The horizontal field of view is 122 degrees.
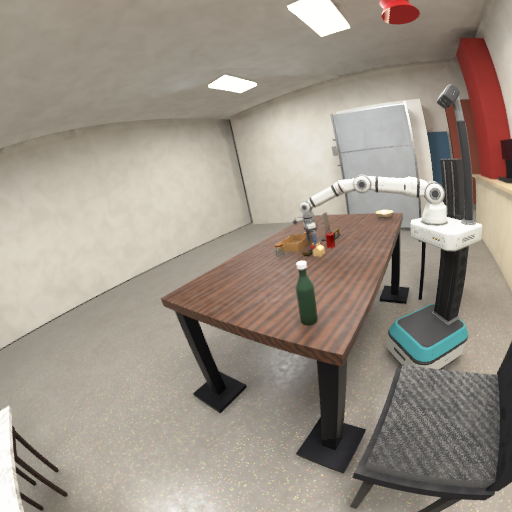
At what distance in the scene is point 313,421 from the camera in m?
1.14

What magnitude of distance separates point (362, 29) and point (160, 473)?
496.3 centimetres

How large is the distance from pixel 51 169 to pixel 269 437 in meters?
5.05

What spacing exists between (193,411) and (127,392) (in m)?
0.68

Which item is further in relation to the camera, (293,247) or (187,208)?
(187,208)

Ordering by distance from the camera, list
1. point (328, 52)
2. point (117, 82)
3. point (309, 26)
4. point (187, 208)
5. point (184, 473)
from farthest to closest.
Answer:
point (187, 208) → point (328, 52) → point (117, 82) → point (309, 26) → point (184, 473)

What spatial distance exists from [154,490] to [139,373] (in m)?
1.15

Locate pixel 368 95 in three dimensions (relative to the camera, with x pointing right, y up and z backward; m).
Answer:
(2.327, 3.320, -3.804)

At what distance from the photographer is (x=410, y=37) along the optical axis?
199.7 cm

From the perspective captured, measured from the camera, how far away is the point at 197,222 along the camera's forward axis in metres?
5.88

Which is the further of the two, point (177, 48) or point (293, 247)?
point (177, 48)

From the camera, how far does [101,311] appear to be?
3.22 m

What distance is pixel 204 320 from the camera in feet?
3.30

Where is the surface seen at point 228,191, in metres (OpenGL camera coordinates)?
(-0.784, 1.839, -6.643)

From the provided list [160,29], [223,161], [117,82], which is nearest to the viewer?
[160,29]

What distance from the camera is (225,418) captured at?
1.27 meters

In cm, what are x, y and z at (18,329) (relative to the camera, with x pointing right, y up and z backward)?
(-427.1, -132.2, -264.5)

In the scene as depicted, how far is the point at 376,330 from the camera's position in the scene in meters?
1.74

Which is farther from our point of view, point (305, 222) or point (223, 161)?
point (223, 161)

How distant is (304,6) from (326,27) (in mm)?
622

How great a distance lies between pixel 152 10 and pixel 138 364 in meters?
3.43

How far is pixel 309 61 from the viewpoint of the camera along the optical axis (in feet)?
10.37

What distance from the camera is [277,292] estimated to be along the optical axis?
1047 mm
